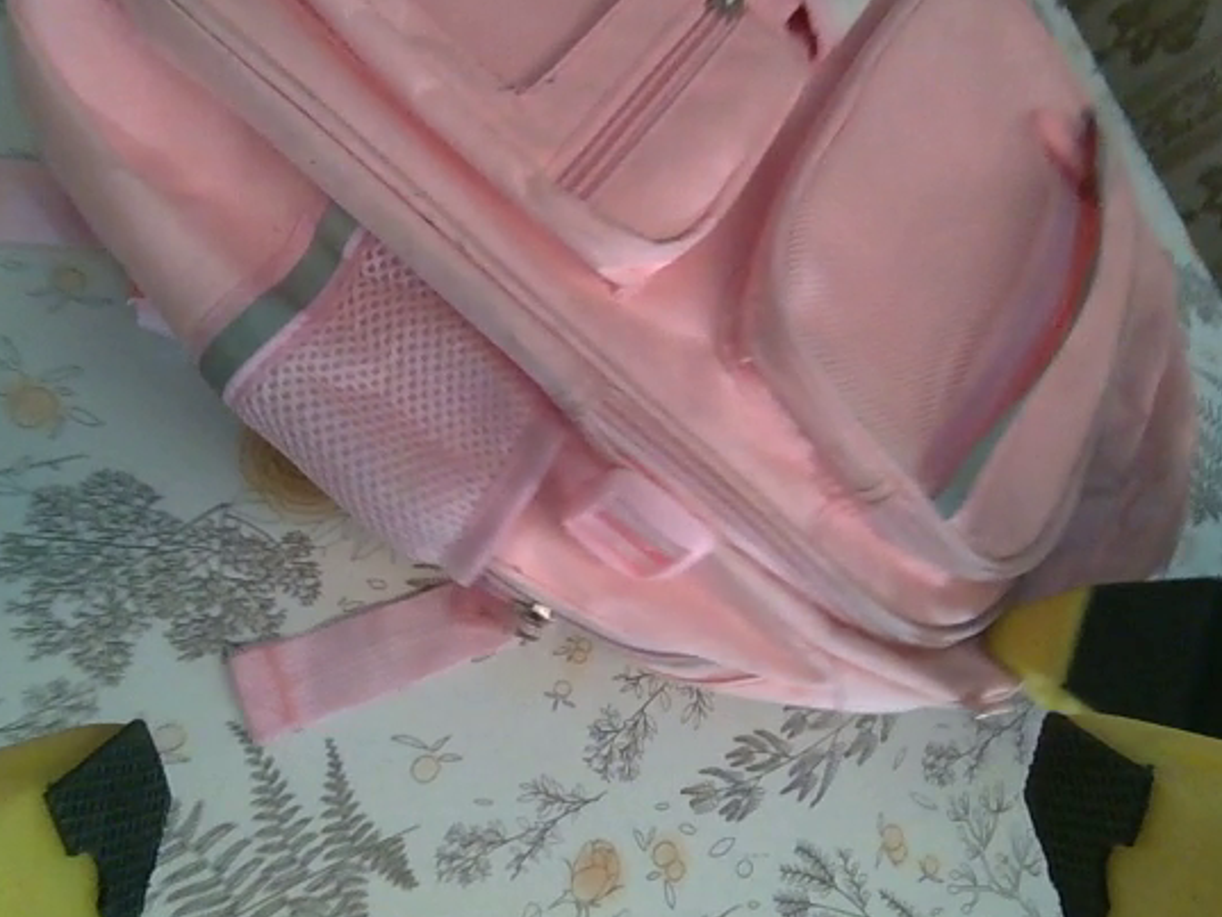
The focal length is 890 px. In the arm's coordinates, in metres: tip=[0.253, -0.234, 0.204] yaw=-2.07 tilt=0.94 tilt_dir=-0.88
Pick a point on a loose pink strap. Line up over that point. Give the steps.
Loose pink strap: at (356, 654)
Spot straight below the gripper: (296, 792)
Error right in the image ≈ 0.013 m
Error up in the image ≈ 0.039 m
Image right, in the arm's axes = (cos(yaw), sin(yaw)) = (cos(-2.07), sin(-2.07)) = (-0.479, -0.878)
Image up, in the arm's axes = (-sin(yaw), cos(yaw)) = (0.878, -0.479)
Move = error right × image right + error up × image up = 0.013 × (-0.479, -0.878) + 0.039 × (0.878, -0.479) = (0.028, -0.030) m
New position = tip + move = (0.253, -0.234) + (0.028, -0.030) = (0.281, -0.264) m
Length of the move = √(0.028² + (-0.030)²) = 0.041 m
Already lined up (within 0.02 m)? 0.041 ≥ 0.02, so no
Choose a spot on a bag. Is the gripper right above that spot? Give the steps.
Bag: at (642, 233)
Spot straight below the gripper: (296, 792)
Error right in the image ≈ 0.042 m
Error up in the image ≈ 0.117 m
Image right, in the arm's axes = (cos(yaw), sin(yaw)) = (cos(-2.07), sin(-2.07)) = (-0.479, -0.878)
Image up, in the arm's axes = (-sin(yaw), cos(yaw)) = (0.878, -0.479)
Move = error right × image right + error up × image up = 0.042 × (-0.479, -0.878) + 0.117 × (0.878, -0.479) = (0.083, -0.093) m
New position = tip + move = (0.253, -0.234) + (0.083, -0.093) = (0.336, -0.327) m
Length of the move = √(0.083² + (-0.093)²) = 0.125 m
Lined up (within 0.02 m)? 0.125 ≥ 0.02, so no
